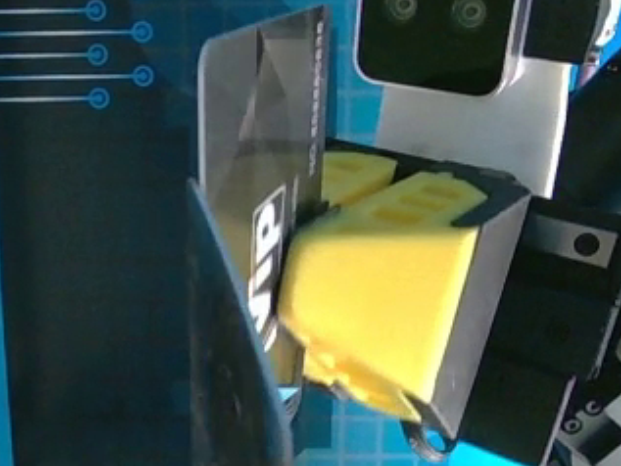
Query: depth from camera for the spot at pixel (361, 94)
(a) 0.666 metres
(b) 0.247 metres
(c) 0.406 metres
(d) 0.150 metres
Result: (a) 0.666 metres
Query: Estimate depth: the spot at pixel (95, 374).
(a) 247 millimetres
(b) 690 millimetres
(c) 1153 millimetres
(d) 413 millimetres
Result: (b) 690 millimetres
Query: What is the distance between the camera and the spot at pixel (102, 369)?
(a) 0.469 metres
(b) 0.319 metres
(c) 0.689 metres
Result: (c) 0.689 metres
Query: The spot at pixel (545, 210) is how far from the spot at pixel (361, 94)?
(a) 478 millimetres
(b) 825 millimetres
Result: (a) 478 millimetres
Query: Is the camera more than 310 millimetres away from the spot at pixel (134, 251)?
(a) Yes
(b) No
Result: (a) Yes
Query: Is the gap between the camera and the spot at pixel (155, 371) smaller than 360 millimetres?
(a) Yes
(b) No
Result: (b) No
